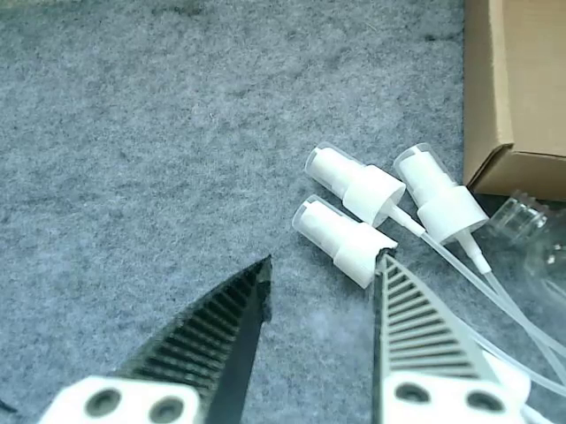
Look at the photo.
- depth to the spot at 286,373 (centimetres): 16.3
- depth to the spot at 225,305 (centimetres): 11.0
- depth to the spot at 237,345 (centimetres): 9.9
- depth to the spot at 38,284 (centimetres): 19.2
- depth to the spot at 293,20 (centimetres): 22.2
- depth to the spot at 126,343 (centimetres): 17.7
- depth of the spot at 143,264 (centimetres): 18.8
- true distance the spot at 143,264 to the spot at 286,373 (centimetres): 8.2
